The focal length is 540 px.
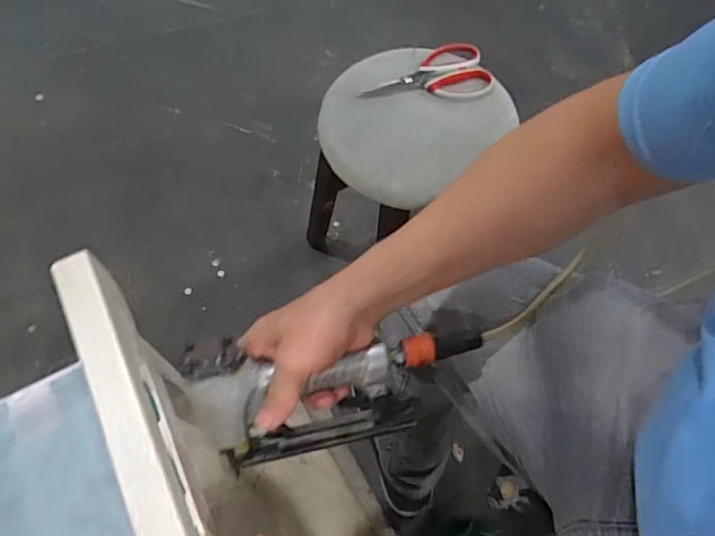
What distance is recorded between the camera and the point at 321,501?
91.9 centimetres

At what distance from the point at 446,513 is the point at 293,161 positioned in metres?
0.775

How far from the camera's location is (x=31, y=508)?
0.528m

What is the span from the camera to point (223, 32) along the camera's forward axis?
4.668 feet

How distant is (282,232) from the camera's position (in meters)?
1.167

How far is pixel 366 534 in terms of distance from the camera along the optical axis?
35.35 inches

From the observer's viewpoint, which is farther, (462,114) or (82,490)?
(462,114)

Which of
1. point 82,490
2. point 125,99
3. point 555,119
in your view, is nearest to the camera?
point 555,119

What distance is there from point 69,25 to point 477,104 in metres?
1.309

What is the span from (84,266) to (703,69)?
446 mm

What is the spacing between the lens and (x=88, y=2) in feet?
4.830

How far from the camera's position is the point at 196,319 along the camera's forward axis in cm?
106.8

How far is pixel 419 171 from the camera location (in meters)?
0.711

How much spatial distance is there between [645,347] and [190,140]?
109.1cm

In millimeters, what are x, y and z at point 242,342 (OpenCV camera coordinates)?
(-97, 63, 457)

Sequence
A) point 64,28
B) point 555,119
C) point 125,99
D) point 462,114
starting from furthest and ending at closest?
point 64,28 > point 125,99 > point 462,114 > point 555,119

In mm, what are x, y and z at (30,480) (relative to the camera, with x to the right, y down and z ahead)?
(-325, 211, 537)

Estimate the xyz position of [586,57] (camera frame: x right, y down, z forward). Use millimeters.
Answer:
(687, -631, 1623)

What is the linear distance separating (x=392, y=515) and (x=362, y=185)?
56.4 cm

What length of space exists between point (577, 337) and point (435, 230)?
0.167 metres

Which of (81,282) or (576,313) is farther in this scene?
(576,313)

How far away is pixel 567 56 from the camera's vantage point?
1618mm

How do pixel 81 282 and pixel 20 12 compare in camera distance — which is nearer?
pixel 81 282
